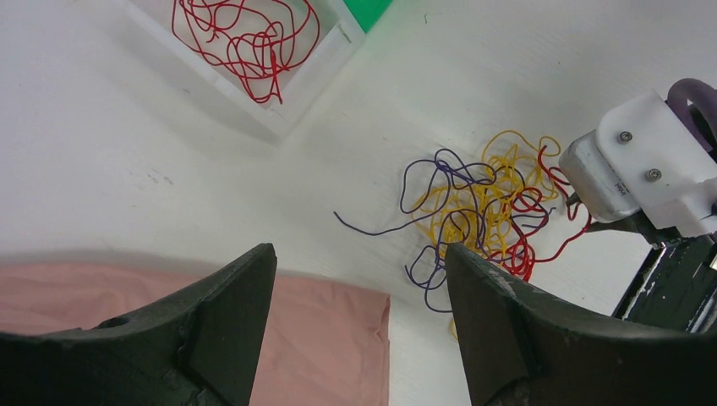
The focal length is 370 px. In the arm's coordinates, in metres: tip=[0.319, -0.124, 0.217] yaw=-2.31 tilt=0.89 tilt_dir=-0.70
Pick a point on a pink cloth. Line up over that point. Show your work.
Pink cloth: at (322, 368)
Going straight down, the gripper lands at: (372, 224)
Error right in the picture ≈ -0.047 m
Error up in the picture ≈ -0.138 m
Picture right, in the arm's axes = (cos(yaw), sin(yaw)) = (cos(-2.31), sin(-2.31)) = (-0.674, -0.739)
Picture up, in the arm's axes = (-sin(yaw), cos(yaw)) = (0.739, -0.674)
Move = error right × picture right + error up × picture up = -0.047 × (-0.674, -0.739) + (-0.138) × (0.739, -0.674) = (-0.070, 0.128) m
Goal = tip + move = (0.319, -0.124) + (-0.070, 0.128) = (0.249, 0.004) m
Length of the move = √((-0.070)² + 0.128²) = 0.146 m
Lined up to begin with (within 0.02 m)? 0.146 ≥ 0.02, so no
